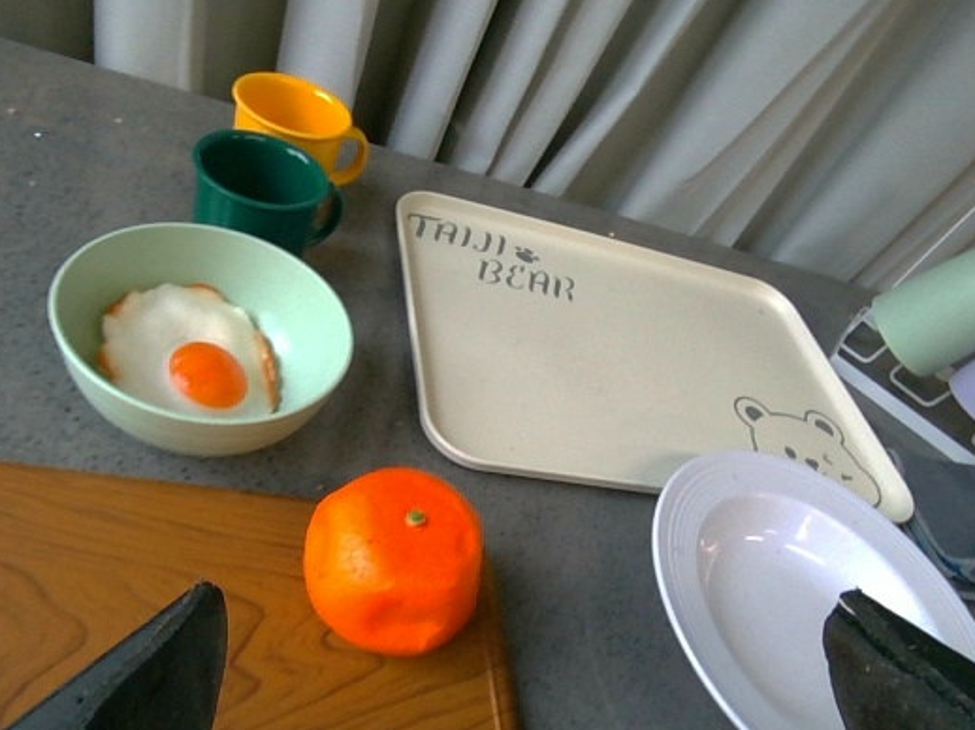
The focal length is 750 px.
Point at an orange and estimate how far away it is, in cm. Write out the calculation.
Location: (394, 544)
Opposite edges: (381, 652), (403, 467)
Size in the image = √((403 − 381)² + (652 − 467)²) = 186 px
Physical size ≈ 7.2 cm
Distance from the camera = focal length × physical size ÷ size in the image = 750 × 7.2 ÷ 186 = 29.0 cm
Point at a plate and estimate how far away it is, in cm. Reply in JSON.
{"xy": [588, 358], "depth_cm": 51.6}
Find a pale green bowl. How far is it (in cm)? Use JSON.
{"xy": [260, 277], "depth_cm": 39.1}
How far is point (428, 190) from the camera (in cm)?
58.9
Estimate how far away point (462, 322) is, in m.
0.49
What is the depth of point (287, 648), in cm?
29.5
